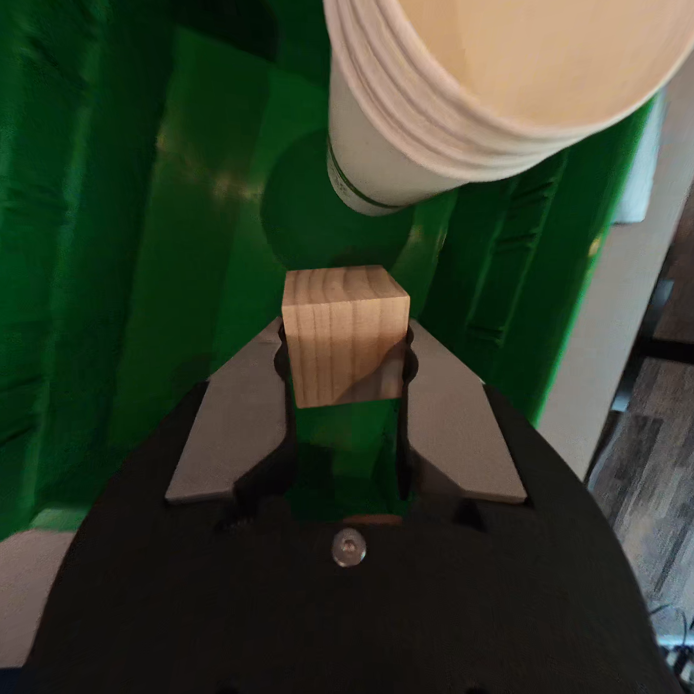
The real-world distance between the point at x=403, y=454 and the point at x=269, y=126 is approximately 19.4 cm.
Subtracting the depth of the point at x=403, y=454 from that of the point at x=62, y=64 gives 2.8 cm.
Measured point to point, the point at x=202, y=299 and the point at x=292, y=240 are 6.7 cm apart.
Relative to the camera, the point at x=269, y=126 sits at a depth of 17.1 cm.
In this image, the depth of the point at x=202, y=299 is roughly 18.1 cm.
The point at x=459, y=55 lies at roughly 7.1 cm from the camera.
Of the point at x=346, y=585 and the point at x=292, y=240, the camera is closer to the point at x=346, y=585.
